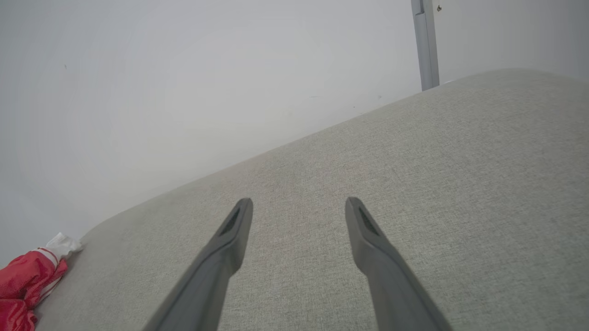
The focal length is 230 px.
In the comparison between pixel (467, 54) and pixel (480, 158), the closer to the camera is pixel (480, 158).
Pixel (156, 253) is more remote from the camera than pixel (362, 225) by 24 cm.
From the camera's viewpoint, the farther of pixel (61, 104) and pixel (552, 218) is pixel (61, 104).
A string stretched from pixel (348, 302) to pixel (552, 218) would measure 17 cm.
